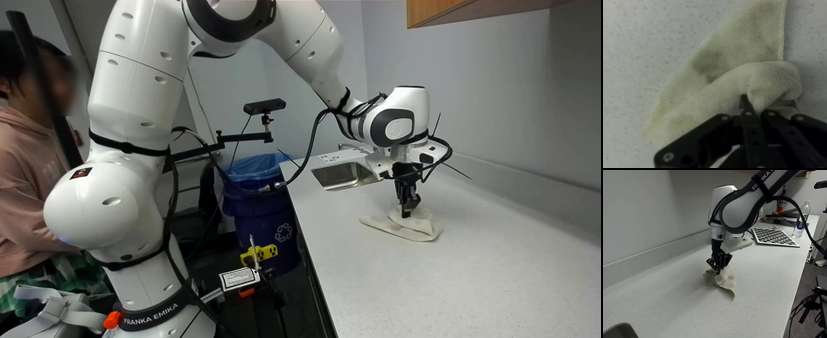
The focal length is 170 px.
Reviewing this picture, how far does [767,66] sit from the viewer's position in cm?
15.6

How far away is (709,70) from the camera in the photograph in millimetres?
176

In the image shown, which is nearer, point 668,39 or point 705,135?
point 705,135

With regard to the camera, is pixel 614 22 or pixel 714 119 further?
pixel 614 22

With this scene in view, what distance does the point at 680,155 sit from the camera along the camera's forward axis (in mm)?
87

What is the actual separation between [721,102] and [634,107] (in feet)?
0.317

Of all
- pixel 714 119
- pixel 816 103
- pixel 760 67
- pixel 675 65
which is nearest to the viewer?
pixel 714 119

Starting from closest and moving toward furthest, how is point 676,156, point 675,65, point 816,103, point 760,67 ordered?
1. point 676,156
2. point 760,67
3. point 675,65
4. point 816,103

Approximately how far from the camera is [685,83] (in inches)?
6.94

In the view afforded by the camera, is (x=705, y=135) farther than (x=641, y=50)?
No

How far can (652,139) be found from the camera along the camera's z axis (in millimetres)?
194

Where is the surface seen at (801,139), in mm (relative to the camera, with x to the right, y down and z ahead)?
(47, 30, 91)

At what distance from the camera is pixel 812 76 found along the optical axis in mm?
190

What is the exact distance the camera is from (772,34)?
0.170 meters

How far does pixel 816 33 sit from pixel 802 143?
136mm

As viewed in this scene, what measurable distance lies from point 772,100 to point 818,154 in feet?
0.214

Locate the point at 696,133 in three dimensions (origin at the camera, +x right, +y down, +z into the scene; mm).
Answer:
(-11, 30, 103)

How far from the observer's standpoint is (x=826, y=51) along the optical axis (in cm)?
18.3

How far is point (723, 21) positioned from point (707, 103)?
0.082 metres

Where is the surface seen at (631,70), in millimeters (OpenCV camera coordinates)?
(-85, -13, 175)

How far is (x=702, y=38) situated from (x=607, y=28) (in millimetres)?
89

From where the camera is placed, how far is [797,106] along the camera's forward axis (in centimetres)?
18.7

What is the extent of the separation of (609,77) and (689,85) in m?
0.081
